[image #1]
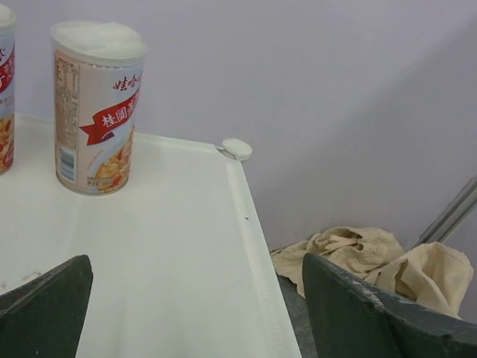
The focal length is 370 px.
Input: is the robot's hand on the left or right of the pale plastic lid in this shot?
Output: Right
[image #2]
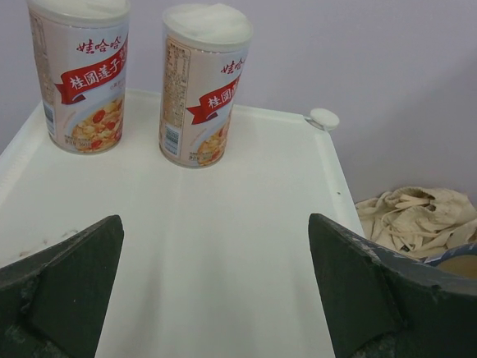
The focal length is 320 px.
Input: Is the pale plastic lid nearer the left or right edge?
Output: Left
